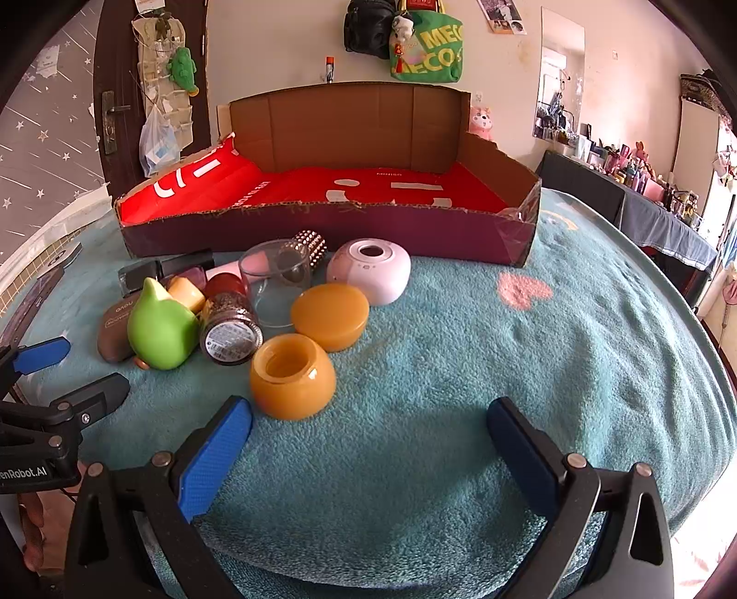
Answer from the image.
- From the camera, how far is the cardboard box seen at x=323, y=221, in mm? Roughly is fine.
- About 174 millimeters.
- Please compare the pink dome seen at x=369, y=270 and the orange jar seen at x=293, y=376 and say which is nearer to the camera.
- Going with the orange jar.
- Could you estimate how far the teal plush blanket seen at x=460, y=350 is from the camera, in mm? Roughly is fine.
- Its depth is about 133 millimeters.
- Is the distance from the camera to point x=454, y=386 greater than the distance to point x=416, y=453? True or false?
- True
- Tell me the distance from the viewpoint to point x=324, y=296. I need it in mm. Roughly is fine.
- Its depth is about 135 millimeters.
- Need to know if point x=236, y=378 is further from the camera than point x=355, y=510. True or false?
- True
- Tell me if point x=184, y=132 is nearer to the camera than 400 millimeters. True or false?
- False
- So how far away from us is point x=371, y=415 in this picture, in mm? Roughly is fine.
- 107 millimeters or so.
